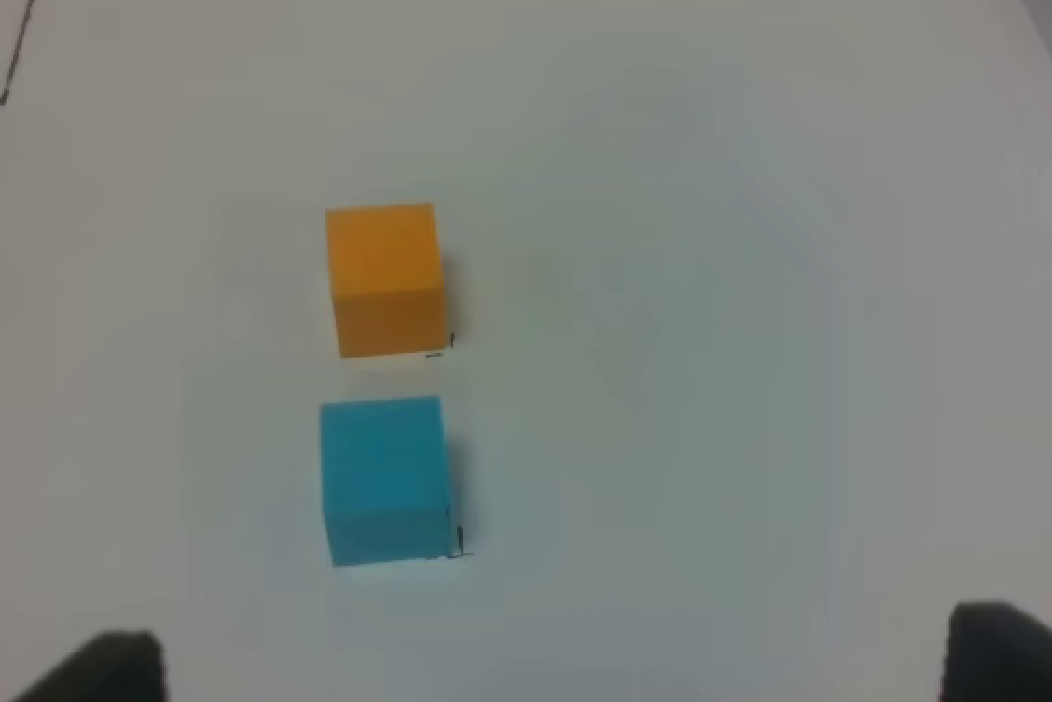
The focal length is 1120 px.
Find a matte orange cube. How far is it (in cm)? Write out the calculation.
Location: (385, 252)
Edges: (380, 208), (393, 353)
Size in the image = √((393 − 380)² + (353 − 208)²) = 146 px
Real size ≈ 5.4 cm
Depth = focal length × real size / size in the image = 1120 × 5.4 / 146 = 41.4 cm
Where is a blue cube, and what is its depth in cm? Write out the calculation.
Location: (385, 467)
Edges: (380, 402), (392, 558)
Size in the image = √((392 − 380)² + (558 − 402)²) = 156 px
Real size ≈ 5.2 cm
Depth = focal length × real size / size in the image = 1120 × 5.2 / 156 = 37.3 cm
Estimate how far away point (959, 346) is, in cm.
43.7
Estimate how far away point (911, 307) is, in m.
0.447
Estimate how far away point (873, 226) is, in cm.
47.1
